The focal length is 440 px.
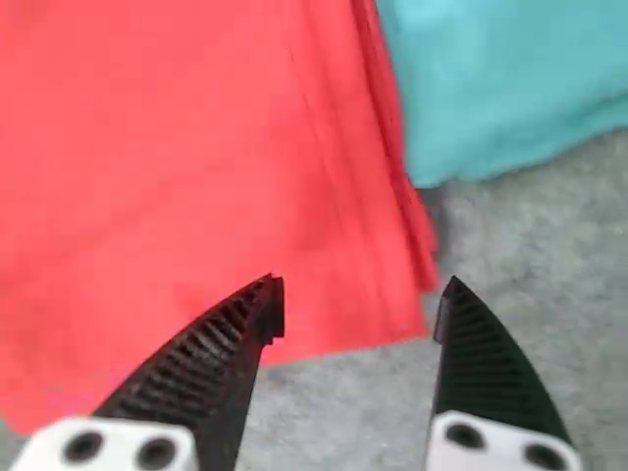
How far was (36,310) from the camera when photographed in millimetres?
175

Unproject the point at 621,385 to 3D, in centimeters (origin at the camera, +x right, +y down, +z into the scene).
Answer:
(11.4, 5.6, 16.2)

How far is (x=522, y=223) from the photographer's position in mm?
145

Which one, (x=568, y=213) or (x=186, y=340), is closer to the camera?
(x=186, y=340)

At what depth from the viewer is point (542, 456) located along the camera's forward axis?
71 mm

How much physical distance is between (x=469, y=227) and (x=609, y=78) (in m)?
0.059

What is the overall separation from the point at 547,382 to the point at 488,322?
0.080 m

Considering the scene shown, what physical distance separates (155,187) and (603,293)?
15.6 cm

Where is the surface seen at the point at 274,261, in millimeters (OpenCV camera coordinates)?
(-12, 11, 157)

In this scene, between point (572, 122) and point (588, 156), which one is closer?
point (572, 122)

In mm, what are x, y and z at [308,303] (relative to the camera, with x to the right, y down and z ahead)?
(0, 27, 161)

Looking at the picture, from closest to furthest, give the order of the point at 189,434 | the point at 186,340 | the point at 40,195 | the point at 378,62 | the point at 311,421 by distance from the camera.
the point at 189,434
the point at 186,340
the point at 378,62
the point at 40,195
the point at 311,421

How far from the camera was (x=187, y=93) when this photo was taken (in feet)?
0.464

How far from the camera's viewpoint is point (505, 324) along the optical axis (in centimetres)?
15.8

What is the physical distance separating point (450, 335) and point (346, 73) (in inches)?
3.14

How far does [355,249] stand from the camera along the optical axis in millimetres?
152

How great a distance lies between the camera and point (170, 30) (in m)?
0.136

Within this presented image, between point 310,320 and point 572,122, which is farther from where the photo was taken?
point 310,320

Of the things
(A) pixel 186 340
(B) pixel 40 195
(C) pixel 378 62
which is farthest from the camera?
(B) pixel 40 195

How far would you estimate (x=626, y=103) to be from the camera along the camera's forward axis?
11.2cm

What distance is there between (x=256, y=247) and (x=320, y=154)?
0.040 m

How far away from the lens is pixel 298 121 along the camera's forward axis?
14.0 cm

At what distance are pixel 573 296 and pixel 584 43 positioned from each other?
8.7 cm
